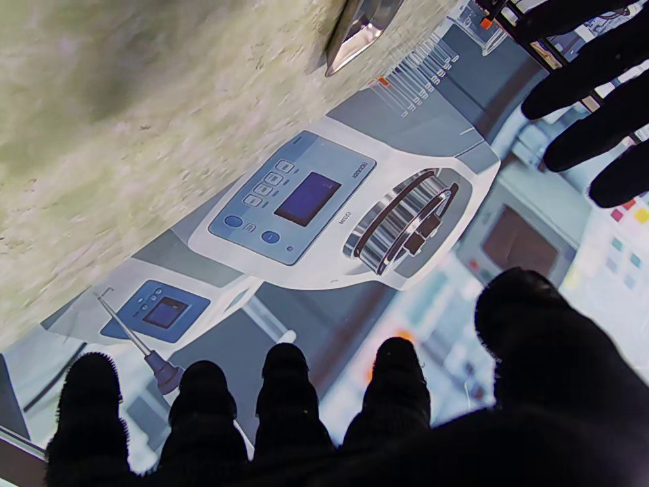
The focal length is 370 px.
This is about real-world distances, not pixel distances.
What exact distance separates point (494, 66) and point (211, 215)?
936mm

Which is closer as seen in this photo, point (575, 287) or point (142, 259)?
point (142, 259)

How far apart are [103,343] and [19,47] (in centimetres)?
47.1

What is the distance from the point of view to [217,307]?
1.875ft

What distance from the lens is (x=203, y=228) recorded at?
615mm

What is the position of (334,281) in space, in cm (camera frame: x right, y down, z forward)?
(1.6, 6.7, 66.2)

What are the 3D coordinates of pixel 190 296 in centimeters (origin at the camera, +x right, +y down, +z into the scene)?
(-21.3, 8.4, 56.3)

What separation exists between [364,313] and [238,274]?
0.754ft

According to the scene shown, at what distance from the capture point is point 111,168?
272 mm

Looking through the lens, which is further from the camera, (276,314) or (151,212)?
(276,314)

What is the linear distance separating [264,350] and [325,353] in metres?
0.101

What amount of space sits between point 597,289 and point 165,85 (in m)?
1.038

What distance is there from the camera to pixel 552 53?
1.342 meters

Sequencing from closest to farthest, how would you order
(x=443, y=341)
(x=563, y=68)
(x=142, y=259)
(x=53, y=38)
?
(x=53, y=38), (x=563, y=68), (x=142, y=259), (x=443, y=341)

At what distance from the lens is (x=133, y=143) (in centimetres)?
27.0

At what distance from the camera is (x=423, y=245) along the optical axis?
0.771m

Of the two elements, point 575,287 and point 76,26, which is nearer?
point 76,26

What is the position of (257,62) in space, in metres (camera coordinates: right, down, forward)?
(-0.061, -0.163, 0.329)

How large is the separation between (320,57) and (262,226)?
0.303 metres

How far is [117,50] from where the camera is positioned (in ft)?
0.609

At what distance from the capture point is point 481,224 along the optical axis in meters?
0.861

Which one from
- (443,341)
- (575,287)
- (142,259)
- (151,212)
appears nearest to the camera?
(151,212)

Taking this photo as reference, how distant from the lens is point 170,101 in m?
0.266
